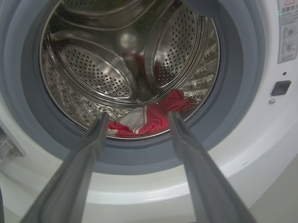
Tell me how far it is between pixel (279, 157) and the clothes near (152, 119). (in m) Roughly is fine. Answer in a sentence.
Going straight from pixel (279, 157) to the clothes near (152, 119) covers 0.28 meters.
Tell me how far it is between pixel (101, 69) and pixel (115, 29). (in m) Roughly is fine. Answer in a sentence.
Going straight from pixel (101, 69) to pixel (115, 29) covers 0.16 meters.
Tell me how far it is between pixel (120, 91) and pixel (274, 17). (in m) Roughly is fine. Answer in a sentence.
Going straight from pixel (120, 91) to pixel (274, 17) covers 0.53 meters.
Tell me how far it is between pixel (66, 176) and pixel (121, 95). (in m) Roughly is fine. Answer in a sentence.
Going straight from pixel (66, 176) to pixel (121, 95) covers 0.59 meters.
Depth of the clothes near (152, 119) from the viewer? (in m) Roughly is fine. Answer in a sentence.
Looking through the camera, the clothes near (152, 119) is about 0.44 meters away.
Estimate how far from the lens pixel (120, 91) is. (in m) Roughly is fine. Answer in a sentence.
Pixel (120, 91) has a depth from the camera of 0.63 meters.
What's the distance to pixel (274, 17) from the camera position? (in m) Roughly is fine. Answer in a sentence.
Pixel (274, 17) appears at a camera distance of 0.16 meters.
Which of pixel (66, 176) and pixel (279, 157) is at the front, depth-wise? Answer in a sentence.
When pixel (66, 176) and pixel (279, 157) are compared by distance to the camera, the closer is pixel (66, 176).
